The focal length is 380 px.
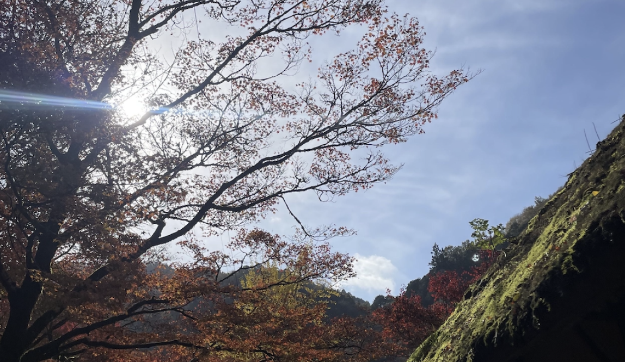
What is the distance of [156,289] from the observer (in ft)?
27.8

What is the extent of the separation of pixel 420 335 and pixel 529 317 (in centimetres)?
1163

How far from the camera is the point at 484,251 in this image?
1778 centimetres

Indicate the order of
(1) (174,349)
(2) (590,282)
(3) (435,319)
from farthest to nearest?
(3) (435,319)
(1) (174,349)
(2) (590,282)

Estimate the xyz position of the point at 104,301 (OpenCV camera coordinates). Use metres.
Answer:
(-3.33, 1.93, 6.15)

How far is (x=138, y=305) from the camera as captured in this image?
7574mm

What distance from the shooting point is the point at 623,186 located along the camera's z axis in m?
2.21

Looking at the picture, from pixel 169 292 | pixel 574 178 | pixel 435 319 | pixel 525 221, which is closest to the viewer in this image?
pixel 574 178

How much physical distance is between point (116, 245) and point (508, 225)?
118ft

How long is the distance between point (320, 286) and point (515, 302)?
27794mm

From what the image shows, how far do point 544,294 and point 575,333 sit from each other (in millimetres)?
398

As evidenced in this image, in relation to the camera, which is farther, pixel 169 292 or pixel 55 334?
pixel 55 334

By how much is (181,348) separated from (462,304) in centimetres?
695

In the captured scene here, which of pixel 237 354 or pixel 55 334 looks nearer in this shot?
pixel 237 354

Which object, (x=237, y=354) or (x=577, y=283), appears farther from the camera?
(x=237, y=354)

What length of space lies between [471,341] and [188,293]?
6.30 m

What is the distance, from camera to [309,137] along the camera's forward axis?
9164 mm

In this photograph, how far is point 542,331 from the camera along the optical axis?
2223mm

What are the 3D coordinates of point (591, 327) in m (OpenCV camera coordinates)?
(1.66, 0.88, 2.29)

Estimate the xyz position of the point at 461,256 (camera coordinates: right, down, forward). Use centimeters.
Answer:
(1246, 626, 3206)

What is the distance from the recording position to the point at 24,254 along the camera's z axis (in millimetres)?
7496

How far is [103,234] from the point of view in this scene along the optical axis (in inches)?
245

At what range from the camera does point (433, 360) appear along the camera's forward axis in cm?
326
